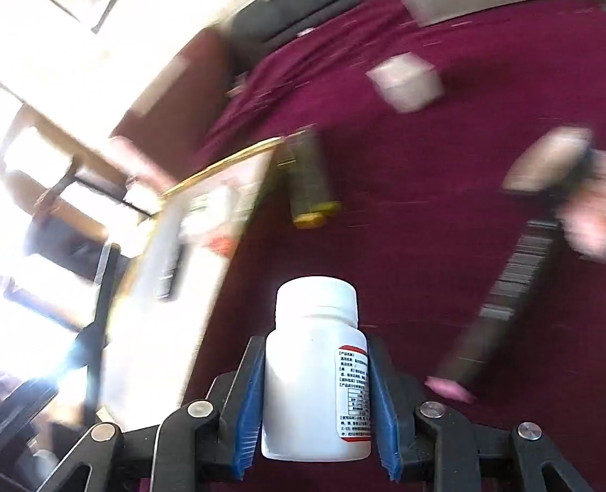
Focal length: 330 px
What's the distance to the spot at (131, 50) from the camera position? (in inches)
~72.9 inches
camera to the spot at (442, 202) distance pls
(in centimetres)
~20.6 centimetres
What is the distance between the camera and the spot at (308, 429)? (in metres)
~0.086 metres
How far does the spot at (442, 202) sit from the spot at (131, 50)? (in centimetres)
~254.7 centimetres
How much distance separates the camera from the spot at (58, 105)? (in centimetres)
~242.9 centimetres
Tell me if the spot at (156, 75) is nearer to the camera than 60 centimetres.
no
